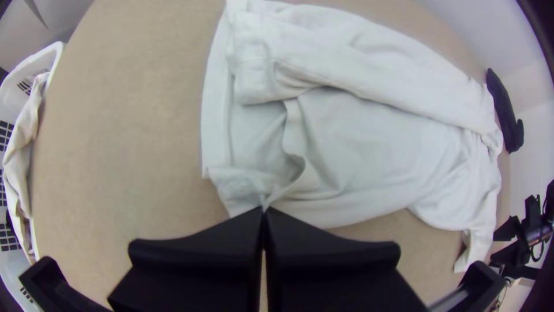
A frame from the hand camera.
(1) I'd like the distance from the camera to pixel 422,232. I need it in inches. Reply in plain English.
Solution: Measured from the camera, pixel 422,232 is 6.4 inches away.
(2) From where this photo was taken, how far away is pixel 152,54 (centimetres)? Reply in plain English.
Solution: Looking through the camera, pixel 152,54 is about 14.9 centimetres away.
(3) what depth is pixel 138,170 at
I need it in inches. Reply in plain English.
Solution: The z-distance from the camera to pixel 138,170 is 5.4 inches.
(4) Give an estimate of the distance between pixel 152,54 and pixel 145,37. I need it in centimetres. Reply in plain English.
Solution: The direct distance between pixel 152,54 and pixel 145,37 works out to 3.0 centimetres.
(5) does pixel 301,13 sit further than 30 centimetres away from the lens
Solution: No
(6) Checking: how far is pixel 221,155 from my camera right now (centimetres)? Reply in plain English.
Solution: Looking through the camera, pixel 221,155 is about 13.9 centimetres away.
